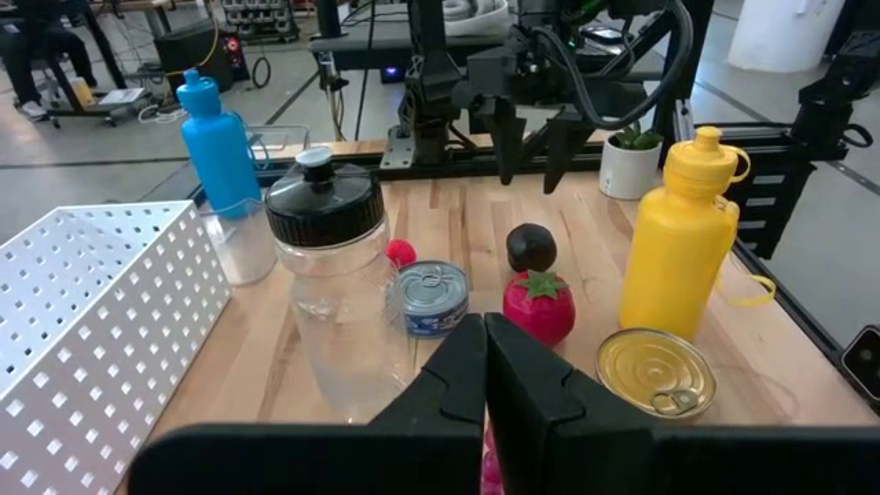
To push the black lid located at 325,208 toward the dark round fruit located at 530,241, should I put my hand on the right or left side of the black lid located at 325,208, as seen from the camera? left
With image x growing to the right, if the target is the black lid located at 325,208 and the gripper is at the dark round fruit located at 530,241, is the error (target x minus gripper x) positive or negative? negative
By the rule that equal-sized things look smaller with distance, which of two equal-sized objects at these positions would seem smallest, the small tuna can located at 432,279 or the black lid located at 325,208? the small tuna can
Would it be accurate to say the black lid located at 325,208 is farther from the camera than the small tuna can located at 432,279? no
